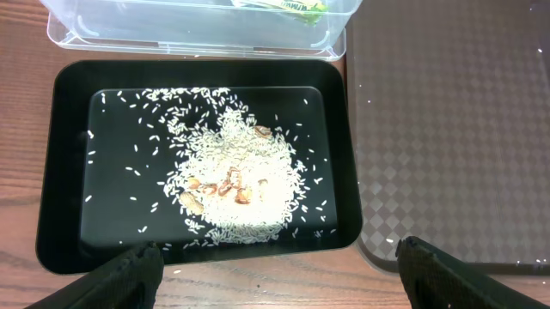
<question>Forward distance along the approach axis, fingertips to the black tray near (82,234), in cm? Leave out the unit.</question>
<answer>12.7</answer>
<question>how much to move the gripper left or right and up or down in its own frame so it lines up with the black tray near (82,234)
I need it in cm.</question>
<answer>left: 18.1, down: 10.8</answer>
